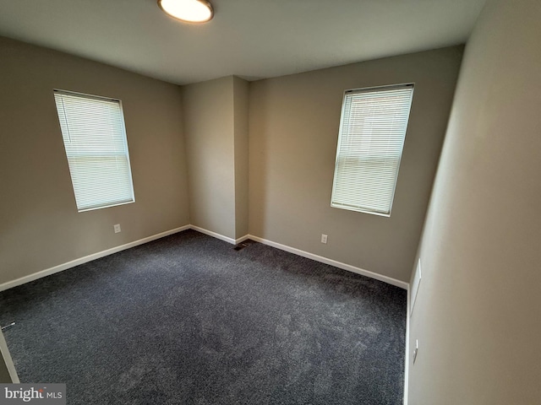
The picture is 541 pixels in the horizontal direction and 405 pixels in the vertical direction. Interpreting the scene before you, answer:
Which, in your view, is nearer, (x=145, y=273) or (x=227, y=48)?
(x=227, y=48)

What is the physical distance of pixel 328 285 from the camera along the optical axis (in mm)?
2371

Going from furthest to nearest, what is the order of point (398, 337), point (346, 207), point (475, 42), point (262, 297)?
point (346, 207)
point (262, 297)
point (398, 337)
point (475, 42)

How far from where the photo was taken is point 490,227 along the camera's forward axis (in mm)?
646

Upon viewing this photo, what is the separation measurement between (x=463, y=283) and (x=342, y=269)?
2.01 m

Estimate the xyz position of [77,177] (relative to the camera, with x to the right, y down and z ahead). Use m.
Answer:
(-2.28, -0.29, 2.47)

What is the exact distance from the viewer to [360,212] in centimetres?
245

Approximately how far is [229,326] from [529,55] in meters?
2.19

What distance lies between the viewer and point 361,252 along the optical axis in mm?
2535

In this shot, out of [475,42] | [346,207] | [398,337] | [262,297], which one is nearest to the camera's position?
[475,42]

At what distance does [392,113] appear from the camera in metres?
2.12

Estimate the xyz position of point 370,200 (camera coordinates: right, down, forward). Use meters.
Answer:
(1.14, -0.02, 2.39)

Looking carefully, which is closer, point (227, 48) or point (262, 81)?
point (227, 48)

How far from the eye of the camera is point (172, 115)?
3238 millimetres

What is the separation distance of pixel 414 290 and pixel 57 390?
264cm

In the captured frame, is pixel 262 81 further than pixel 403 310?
Yes

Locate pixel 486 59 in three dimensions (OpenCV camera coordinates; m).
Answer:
(1.05, -0.70, 1.02)

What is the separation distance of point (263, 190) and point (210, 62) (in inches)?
67.0

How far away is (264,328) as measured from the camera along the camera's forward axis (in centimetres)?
178

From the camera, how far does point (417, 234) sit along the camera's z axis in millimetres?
2184

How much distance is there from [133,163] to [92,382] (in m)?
2.46

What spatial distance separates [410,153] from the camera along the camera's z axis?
207cm

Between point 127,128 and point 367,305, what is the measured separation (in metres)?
3.58
